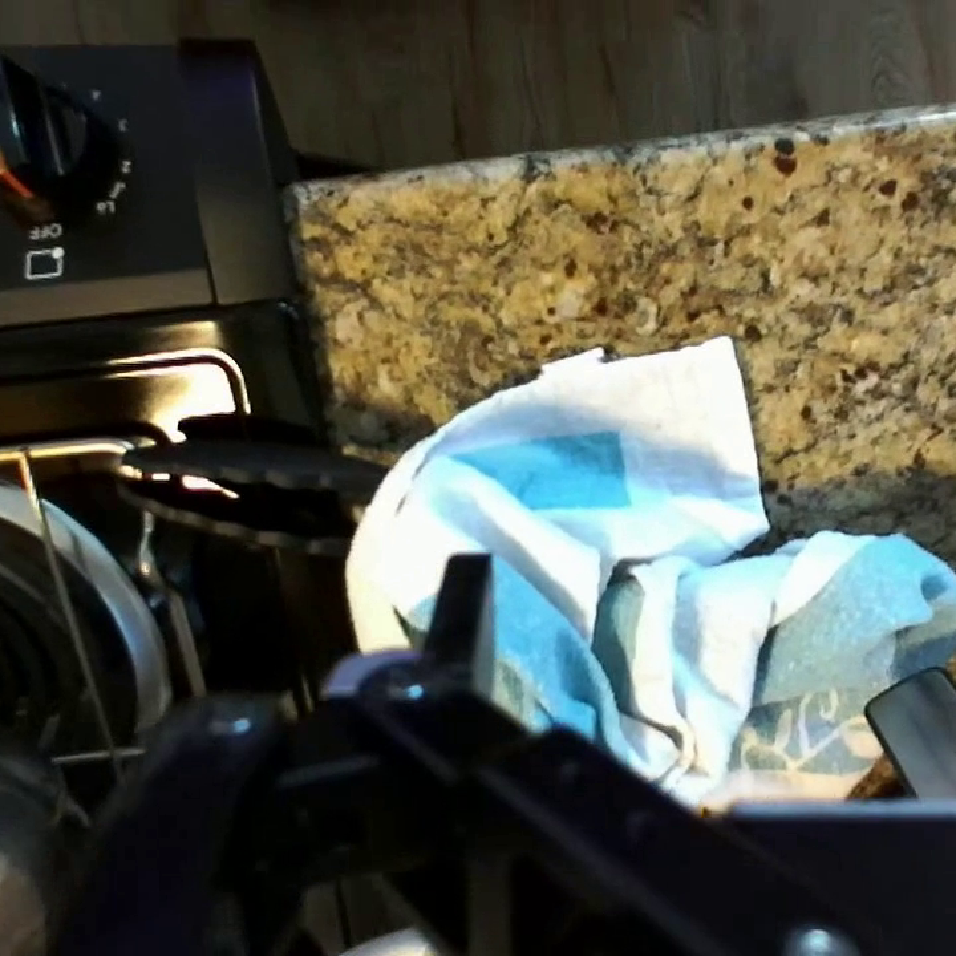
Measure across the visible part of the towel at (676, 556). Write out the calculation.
True span ≈ 20.6 cm
Edges: (427, 439), (915, 668)
Span in pixels = √((915 - 427)² + (668 - 439)²) = 539 px
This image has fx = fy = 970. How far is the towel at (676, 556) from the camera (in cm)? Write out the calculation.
Distance = focal length × true span / span in pixels = 970 × 20.6 / 539 = 37.1 cm
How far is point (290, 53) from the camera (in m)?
1.109
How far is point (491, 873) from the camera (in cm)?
9.5
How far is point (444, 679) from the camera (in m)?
0.119
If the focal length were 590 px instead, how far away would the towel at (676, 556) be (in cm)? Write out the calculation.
Distance = focal length × true span / span in pixels = 590 × 20.6 / 539 = 22.5 cm
